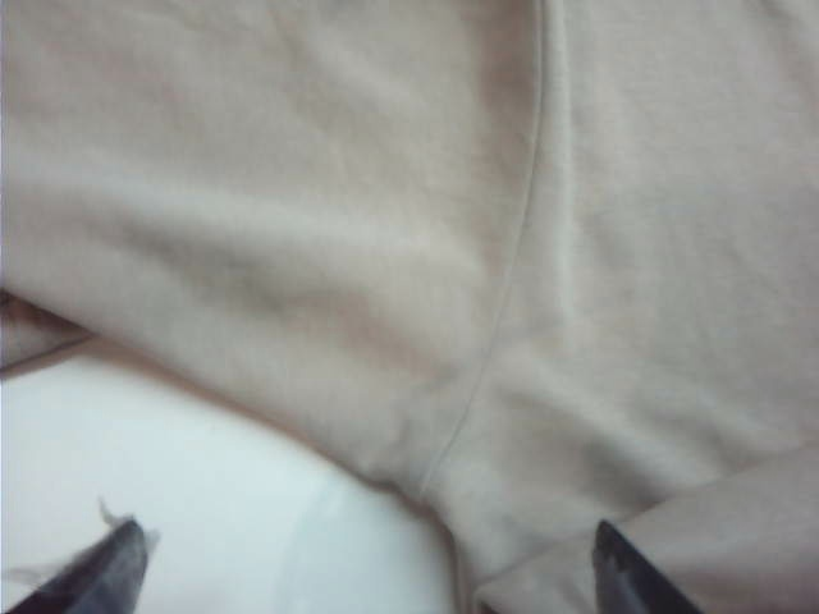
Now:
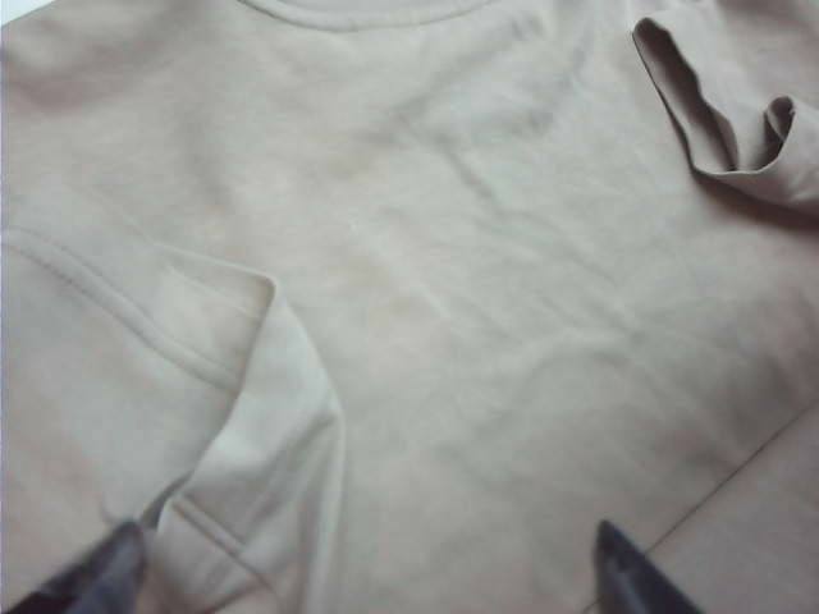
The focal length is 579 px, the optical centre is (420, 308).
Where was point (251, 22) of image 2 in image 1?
out of view
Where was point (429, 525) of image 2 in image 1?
out of view
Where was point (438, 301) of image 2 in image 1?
out of view
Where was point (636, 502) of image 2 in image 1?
out of view
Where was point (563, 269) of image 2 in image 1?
out of view
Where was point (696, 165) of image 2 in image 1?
out of view
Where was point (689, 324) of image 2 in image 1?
out of view
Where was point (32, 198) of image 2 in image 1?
out of view
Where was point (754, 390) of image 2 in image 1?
out of view
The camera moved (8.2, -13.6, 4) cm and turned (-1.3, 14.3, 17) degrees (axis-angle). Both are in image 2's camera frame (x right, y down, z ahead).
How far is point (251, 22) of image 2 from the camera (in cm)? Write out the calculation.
Same point in image 1: out of view, so can't triangulate
Depth by eye ~ 20.1 cm
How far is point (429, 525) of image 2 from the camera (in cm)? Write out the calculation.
Same point in image 1: out of view, so can't triangulate
Depth by eye ~ 19.1 cm
